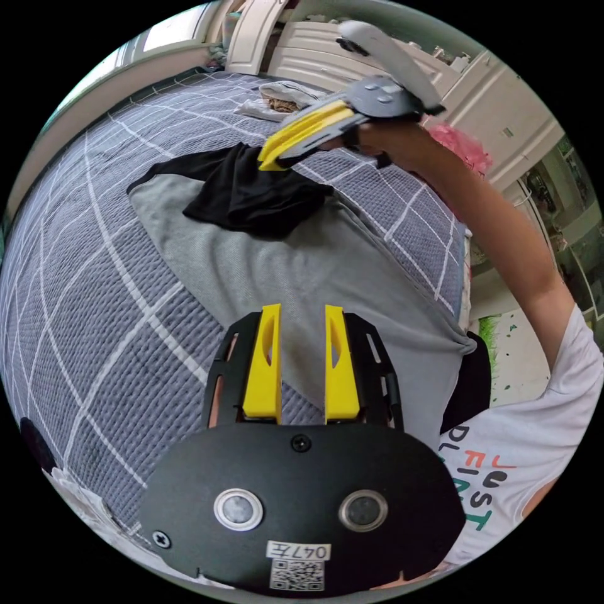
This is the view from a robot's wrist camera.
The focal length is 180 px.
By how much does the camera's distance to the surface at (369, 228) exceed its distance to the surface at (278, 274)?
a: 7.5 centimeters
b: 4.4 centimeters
a
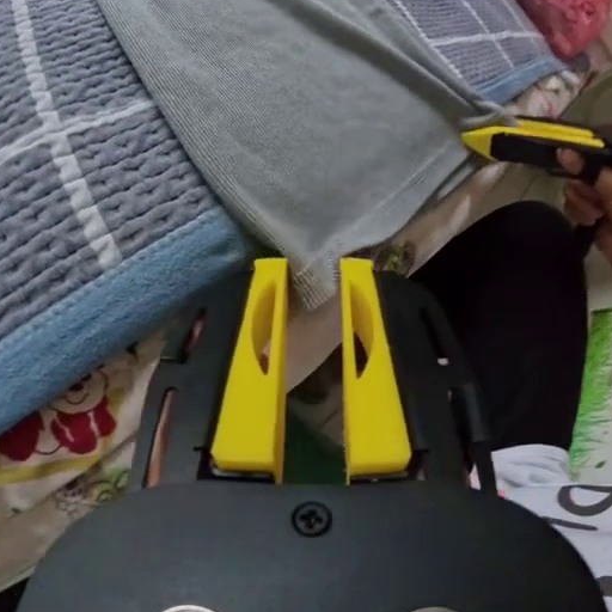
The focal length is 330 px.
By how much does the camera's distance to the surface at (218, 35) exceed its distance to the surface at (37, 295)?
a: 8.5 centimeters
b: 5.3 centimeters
b
